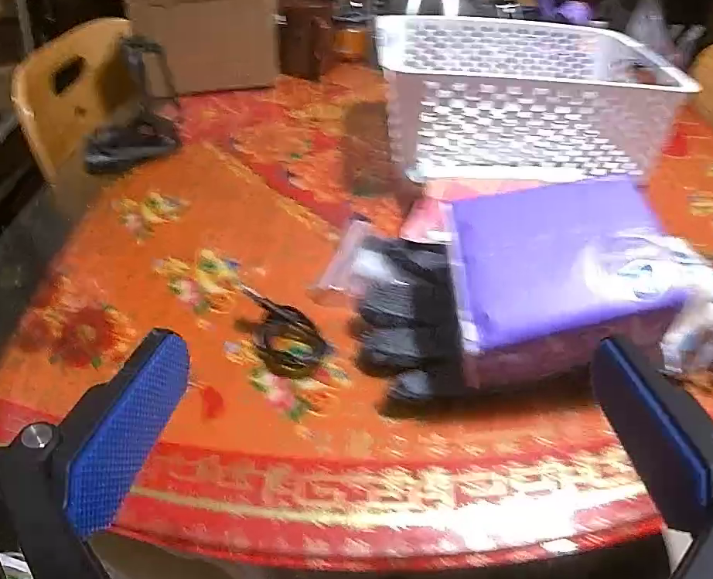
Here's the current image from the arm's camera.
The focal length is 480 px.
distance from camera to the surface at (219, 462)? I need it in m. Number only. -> 0.254
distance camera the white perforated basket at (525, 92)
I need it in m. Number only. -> 0.360
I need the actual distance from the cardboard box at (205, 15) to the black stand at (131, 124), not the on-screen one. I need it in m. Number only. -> 0.197
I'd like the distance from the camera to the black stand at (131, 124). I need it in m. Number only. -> 0.487
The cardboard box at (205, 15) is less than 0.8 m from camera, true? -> yes
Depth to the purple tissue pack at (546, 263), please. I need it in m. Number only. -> 0.235
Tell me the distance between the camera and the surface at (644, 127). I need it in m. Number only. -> 0.385
